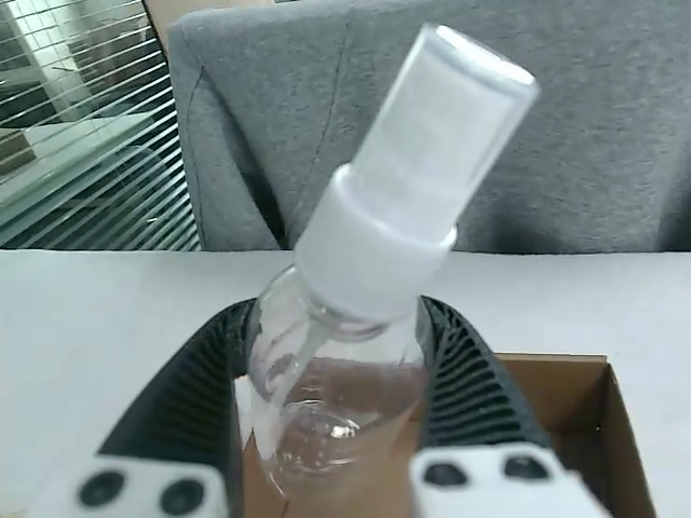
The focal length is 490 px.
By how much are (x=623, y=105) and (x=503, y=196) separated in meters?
0.107

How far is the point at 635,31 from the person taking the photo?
0.313m

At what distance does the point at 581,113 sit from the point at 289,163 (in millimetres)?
240

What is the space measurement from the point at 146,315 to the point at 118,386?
3.53 inches

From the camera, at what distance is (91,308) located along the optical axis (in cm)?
47.0

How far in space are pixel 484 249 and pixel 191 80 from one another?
11.72 inches

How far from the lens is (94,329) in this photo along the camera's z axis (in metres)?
0.437

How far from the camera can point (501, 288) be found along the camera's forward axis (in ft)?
1.300

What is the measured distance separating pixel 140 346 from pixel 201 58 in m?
0.244

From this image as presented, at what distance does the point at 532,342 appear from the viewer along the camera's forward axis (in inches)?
13.52

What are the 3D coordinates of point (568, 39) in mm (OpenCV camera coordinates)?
(141, -145, 322)

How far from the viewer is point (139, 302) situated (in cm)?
46.8

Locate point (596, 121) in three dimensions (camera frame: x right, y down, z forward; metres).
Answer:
(0.173, -0.098, 0.348)

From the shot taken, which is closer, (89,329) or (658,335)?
(658,335)

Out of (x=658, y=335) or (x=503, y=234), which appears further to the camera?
(x=503, y=234)

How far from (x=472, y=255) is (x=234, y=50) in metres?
0.266

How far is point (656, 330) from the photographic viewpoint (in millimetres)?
335

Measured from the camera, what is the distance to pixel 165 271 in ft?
1.683

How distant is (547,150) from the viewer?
36.8 cm

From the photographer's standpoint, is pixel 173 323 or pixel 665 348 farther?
pixel 173 323

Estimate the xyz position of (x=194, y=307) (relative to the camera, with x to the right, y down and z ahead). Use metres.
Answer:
(-0.147, 0.044, 0.450)
